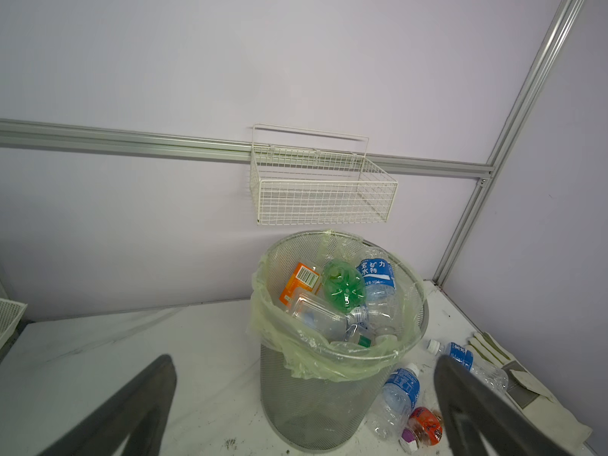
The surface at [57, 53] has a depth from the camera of 0.396 metres.
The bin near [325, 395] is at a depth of 0.358 metres.
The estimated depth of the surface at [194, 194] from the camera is 0.561 metres.
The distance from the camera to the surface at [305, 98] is 0.520 metres.
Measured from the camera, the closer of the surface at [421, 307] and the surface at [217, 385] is the surface at [421, 307].
